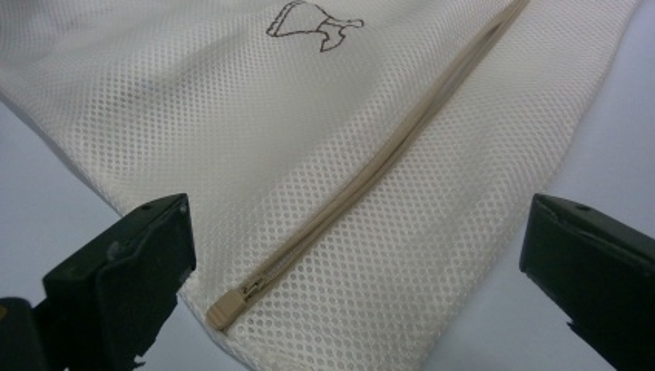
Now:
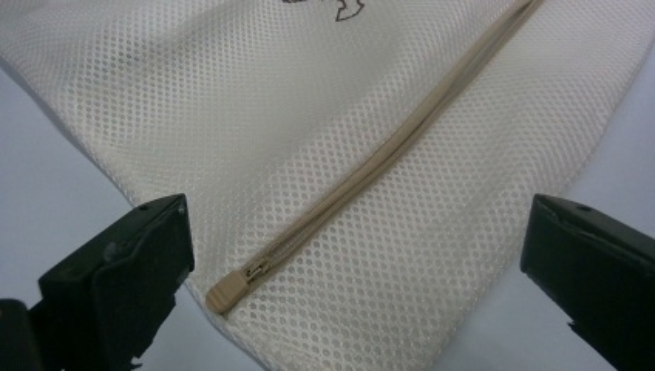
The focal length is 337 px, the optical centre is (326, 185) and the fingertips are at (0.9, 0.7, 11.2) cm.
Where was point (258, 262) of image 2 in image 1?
[253, 279]
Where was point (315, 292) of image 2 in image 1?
[309, 306]
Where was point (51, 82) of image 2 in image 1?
[59, 123]
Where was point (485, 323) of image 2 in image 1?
[469, 327]
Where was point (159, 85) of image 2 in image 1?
[159, 120]
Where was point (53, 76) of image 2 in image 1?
[61, 117]
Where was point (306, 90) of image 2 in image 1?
[294, 117]
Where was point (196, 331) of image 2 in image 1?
[198, 348]
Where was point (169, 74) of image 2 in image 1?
[167, 109]
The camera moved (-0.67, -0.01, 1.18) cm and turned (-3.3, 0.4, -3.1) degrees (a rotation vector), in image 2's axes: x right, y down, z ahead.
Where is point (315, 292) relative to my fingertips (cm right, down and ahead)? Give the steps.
Same point in image 1: (309, 306)
Lens distortion: small
Without the rotation = (309, 306) rotated by (3.3, -0.4, 3.1) degrees = (301, 283)
Shift in x = 301 - 315 = -14 px
Pixels from centre = 301 - 326 = -25 px
Depth = (focal length · move right - pixels from centre · move ahead) / shift = (337 · (-0.67) - (-25) · 1.18) / (-14) = (-225.79 - (-29.5)) / (-14) = -196.29 / (-14) = 14.0 cm
Right of the camera = (x - centre x) · depth / focal length = (315 - 326) · 14.0 / 337 = -0.5 cm
Down from the camera = (y - centre y) · depth / focal length = (292 - 185) · 14.0 / 337 = 4.4 cm
From the fingertips = (right, down, depth) - fingertips = (-0.5, 4.4, 14.0) - (0.9, 0.7, 11.2) = (-1.4, 3.7, 2.8) cm
Between the fingers? no
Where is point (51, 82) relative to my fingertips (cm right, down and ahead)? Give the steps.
Same point in image 1: (59, 123)
Lens distortion: small
Without the rotation = (59, 123) rotated by (3.3, -0.4, 3.1) degrees = (56, 88)
Shift in y = 88 - 82 = 6 px, too small to triangulate
Depth by eye ≈ 19.1 cm
Right of the camera ≈ -15.8 cm
Down from the camera ≈ -5.9 cm
From the fingertips = (right, down, depth) - fingertips = (-15.8, -5.9, 19.1) - (0.9, 0.7, 11.2) = (-16.7, -6.6, 7.9) cm
Between the fingers? no
